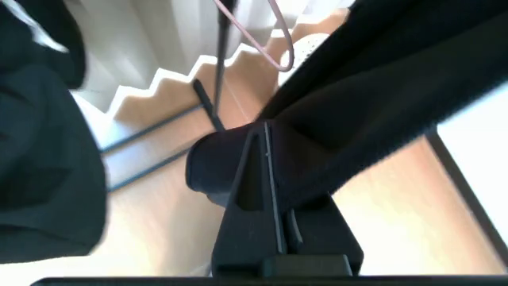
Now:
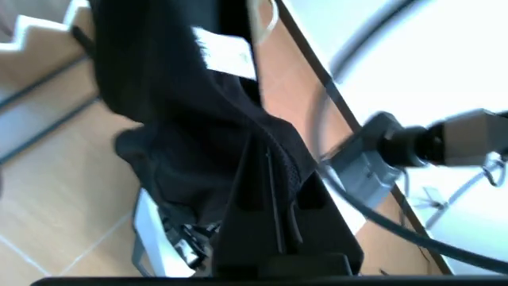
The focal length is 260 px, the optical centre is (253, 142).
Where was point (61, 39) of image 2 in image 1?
[184, 89]
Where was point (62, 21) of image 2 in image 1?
[188, 74]
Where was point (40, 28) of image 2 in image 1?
[170, 80]
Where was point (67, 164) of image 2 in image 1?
[163, 201]
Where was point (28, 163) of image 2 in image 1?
[133, 194]
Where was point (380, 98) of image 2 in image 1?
out of view
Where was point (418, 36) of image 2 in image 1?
out of view
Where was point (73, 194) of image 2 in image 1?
[160, 232]
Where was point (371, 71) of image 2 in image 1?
out of view
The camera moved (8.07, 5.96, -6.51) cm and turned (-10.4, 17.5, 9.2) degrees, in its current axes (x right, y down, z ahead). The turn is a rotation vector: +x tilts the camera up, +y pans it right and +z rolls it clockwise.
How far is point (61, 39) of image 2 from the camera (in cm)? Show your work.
Match in image 1: (184, 89)
Lens distortion: small
Without the rotation = (184, 89) rotated by (10.4, -17.5, -9.2) degrees = (67, 46)
Disparity in y = 46 - 39 = 7 px, too small to triangulate
Depth by eye: about 103.4 cm
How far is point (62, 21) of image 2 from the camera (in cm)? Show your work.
Match in image 1: (188, 74)
Lens distortion: small
Without the rotation = (188, 74) rotated by (10.4, -17.5, -9.2) degrees = (67, 27)
Disparity in y = 27 - 21 = 6 px, too small to triangulate
Depth by eye: about 102.8 cm
